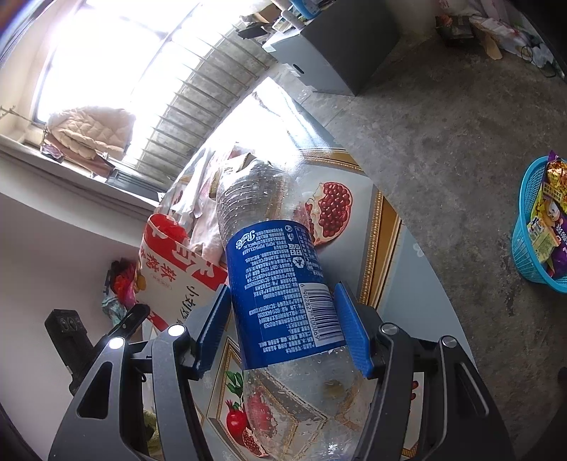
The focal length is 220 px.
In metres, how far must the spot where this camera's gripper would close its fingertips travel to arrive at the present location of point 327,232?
0.067

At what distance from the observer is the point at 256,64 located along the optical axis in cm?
169.3

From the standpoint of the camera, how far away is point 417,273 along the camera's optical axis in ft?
0.377

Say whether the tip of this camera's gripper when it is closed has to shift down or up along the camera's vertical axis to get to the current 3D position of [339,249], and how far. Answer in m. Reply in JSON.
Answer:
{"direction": "up", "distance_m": 0.025}

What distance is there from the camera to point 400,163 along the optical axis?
617mm

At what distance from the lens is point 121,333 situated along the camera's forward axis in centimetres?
18.2

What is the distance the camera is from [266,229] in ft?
0.408

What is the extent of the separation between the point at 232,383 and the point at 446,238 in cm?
58.7

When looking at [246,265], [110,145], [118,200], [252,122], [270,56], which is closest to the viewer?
[246,265]

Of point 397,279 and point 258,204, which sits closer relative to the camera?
point 397,279

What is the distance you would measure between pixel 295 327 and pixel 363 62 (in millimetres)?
1109

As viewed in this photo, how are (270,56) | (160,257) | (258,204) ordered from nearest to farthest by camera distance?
(258,204)
(160,257)
(270,56)

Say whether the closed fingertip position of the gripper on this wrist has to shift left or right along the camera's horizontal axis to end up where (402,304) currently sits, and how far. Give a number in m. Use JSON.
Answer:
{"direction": "right", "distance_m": 0.074}

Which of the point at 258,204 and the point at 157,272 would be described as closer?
the point at 258,204

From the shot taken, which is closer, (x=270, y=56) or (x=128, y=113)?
(x=128, y=113)

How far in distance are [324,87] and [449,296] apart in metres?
1.062

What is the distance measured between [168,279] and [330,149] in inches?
8.79

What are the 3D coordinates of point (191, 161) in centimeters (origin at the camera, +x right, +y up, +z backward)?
(-23.8, 19.3, -52.1)

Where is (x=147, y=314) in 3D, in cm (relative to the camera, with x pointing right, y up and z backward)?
(-16.9, -10.2, -22.5)

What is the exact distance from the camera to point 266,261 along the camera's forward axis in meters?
0.114

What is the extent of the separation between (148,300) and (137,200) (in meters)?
1.295

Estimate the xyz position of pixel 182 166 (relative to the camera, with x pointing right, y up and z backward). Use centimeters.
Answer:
(-118.1, 80.8, -233.3)

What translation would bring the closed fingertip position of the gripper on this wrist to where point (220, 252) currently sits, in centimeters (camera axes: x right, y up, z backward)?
(-7.4, 1.5, -12.5)

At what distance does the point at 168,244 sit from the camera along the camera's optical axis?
0.214m

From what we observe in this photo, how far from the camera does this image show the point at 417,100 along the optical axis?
597 millimetres

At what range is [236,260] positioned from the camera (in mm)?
123

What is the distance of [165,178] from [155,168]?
0.179m
